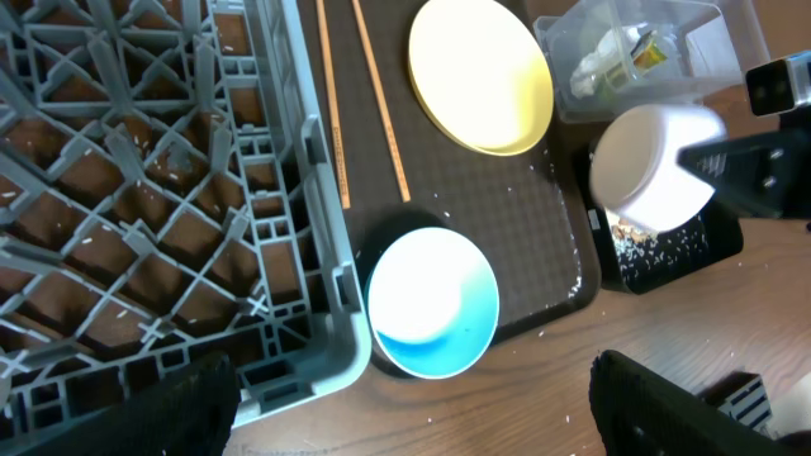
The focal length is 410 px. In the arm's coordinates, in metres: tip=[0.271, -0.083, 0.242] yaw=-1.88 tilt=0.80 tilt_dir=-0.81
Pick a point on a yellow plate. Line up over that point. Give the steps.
Yellow plate: at (477, 62)
Where the gripper would land: (263, 338)
Error right in the picture ~ 0.199 m
Error up in the picture ~ 0.294 m
Picture right, in the arm's axes = (cos(yaw), sin(yaw)) = (cos(-1.88), sin(-1.88)) = (-0.304, -0.953)
Picture up, in the arm's axes = (-sin(yaw), cos(yaw)) = (0.953, -0.304)
Move = error right * picture right + error up * picture up = 0.199 * (-0.304, -0.953) + 0.294 * (0.953, -0.304) = (0.220, -0.279) m
Goal = tip + move = (0.271, -0.083) + (0.220, -0.279) = (0.491, -0.362) m
Distance to move = sqrt(0.220**2 + (-0.279)**2) = 0.355 m
Lined up already (within 0.02 m)? 0.355 >= 0.02, so no
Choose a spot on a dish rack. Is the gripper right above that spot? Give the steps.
Dish rack: at (175, 252)
Where the gripper would land: (263, 338)
Error right in the picture ~ -0.064 m
Error up in the picture ~ 0.059 m
Picture right, in the arm's axes = (cos(yaw), sin(yaw)) = (cos(-1.88), sin(-1.88)) = (-0.304, -0.953)
Picture up, in the arm's axes = (-sin(yaw), cos(yaw)) = (0.953, -0.304)
Move = error right * picture right + error up * picture up = -0.064 * (-0.304, -0.953) + 0.059 * (0.953, -0.304) = (0.076, 0.043) m
Goal = tip + move = (0.271, -0.083) + (0.076, 0.043) = (0.347, -0.040) m
Distance to move = sqrt(0.076**2 + 0.043**2) = 0.087 m
Lined up (within 0.02 m)? 0.087 >= 0.02, so no
